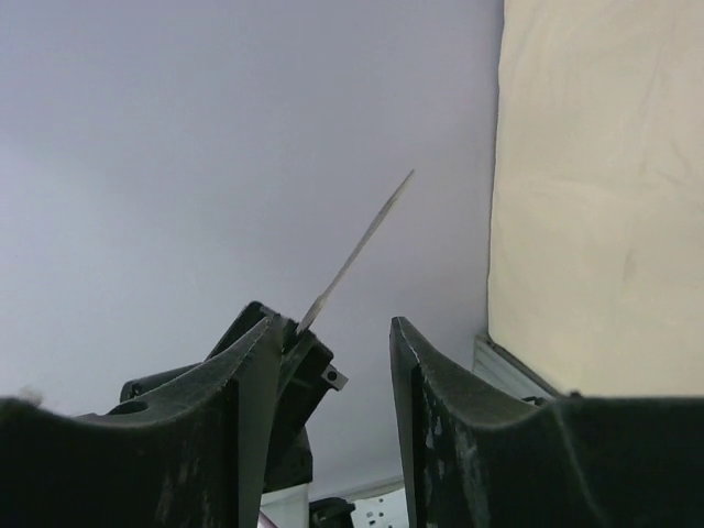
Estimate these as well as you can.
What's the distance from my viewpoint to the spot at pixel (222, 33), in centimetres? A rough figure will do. 59
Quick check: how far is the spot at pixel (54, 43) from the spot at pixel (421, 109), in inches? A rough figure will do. 20
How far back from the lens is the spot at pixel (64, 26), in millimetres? 546
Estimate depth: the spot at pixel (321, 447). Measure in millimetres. 832
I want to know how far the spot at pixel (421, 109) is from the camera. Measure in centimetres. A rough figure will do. 70
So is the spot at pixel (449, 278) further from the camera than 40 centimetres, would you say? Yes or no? Yes.
